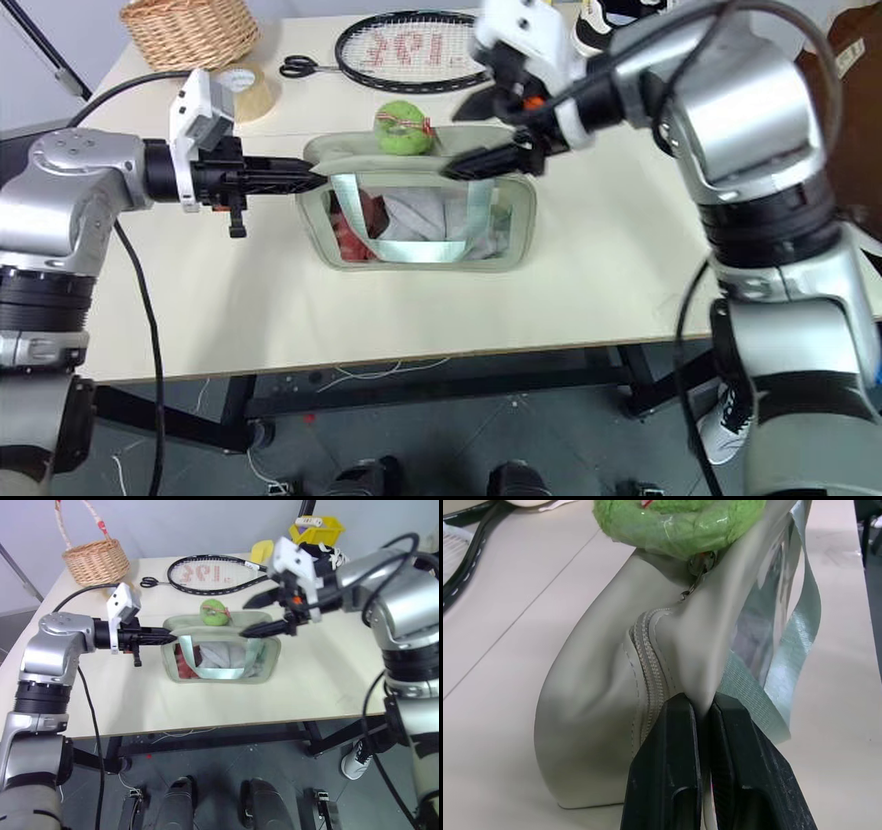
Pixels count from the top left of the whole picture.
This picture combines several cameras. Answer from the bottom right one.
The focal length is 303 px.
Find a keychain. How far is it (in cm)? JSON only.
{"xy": [678, 520], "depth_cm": 11.7}
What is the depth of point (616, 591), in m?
0.135
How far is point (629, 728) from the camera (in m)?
0.114
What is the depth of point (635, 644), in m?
0.108
